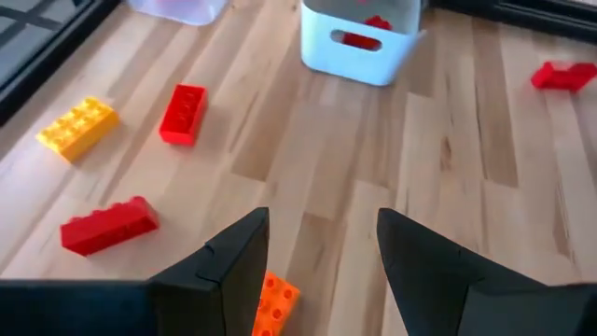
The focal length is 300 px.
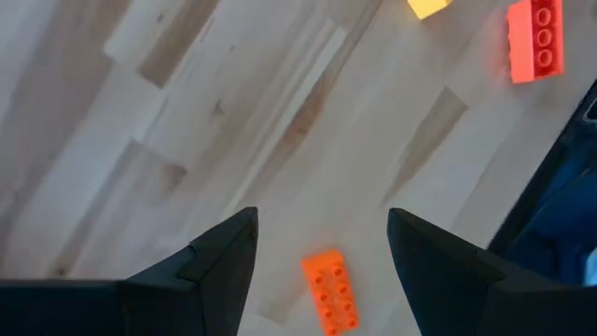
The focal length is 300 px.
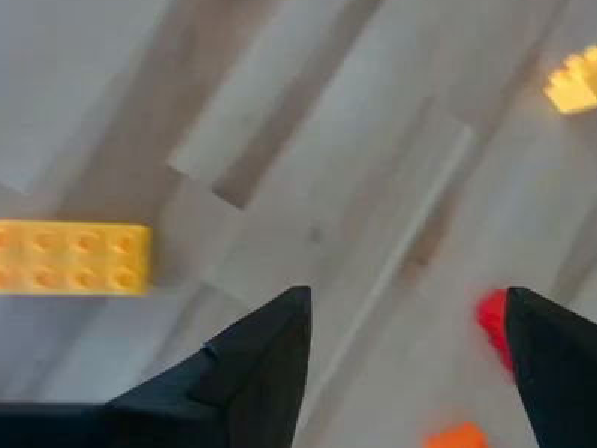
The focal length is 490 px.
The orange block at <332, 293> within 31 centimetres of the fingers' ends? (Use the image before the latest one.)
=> yep
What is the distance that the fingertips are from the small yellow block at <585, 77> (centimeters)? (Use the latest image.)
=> about 22.6 centimetres
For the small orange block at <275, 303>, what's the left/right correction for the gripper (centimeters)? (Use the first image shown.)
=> left by 3.0 centimetres
